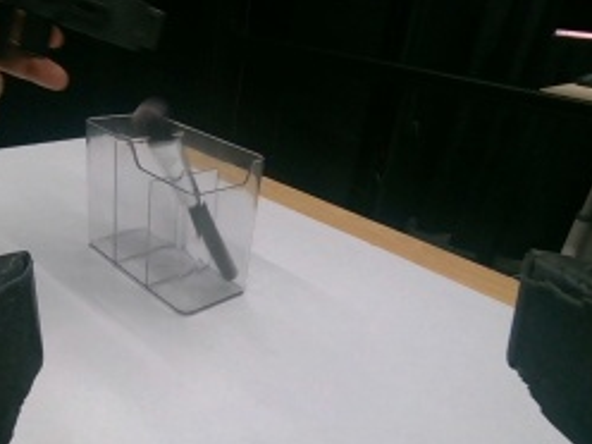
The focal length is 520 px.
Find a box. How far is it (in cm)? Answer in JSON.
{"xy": [132, 177], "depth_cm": 34.4}
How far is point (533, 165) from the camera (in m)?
1.874
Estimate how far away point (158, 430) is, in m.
0.252
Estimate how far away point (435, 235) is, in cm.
220.2
